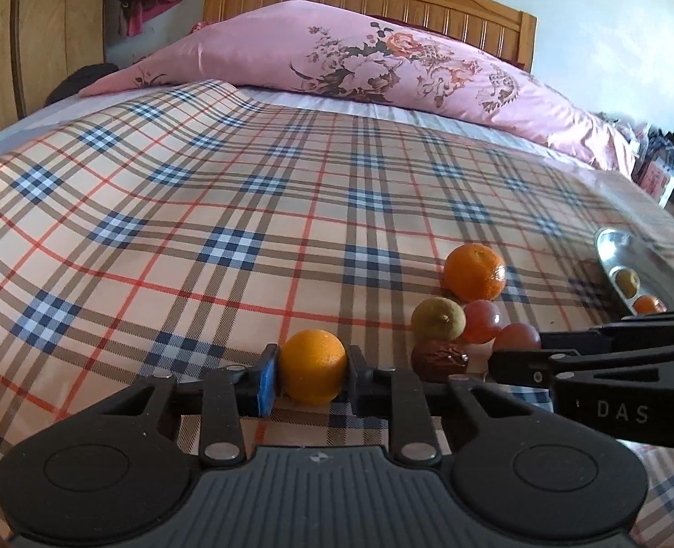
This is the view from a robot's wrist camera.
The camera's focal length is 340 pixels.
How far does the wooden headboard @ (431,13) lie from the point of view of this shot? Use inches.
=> 55.5 inches, roughly.
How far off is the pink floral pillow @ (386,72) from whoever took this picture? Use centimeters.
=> 64.5 centimeters, roughly.
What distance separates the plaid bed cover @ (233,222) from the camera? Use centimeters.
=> Somewhere near 24.8 centimeters.
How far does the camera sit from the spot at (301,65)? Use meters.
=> It's roughly 0.635 meters from the lens.
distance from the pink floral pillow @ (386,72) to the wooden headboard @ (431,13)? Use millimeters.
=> About 1334 millimeters, straight-line.
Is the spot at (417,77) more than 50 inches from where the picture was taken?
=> no
